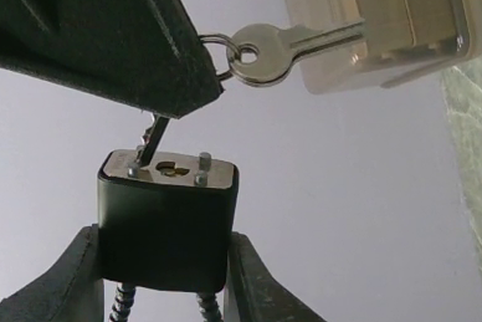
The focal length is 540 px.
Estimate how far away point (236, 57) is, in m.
0.124
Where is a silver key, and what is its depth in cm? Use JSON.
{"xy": [280, 46], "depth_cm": 12.3}
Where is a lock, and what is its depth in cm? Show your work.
Location: (165, 199)
Opposite edges: (164, 290), (169, 153)
Size in the image = √((169 − 164)² + (290 − 153)²) = 137 px
Real size ≈ 3.4 cm
Depth = focal length × real size / size in the image = 540 × 3.4 / 137 = 13.4 cm
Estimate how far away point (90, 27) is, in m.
0.108
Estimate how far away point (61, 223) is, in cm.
72.5
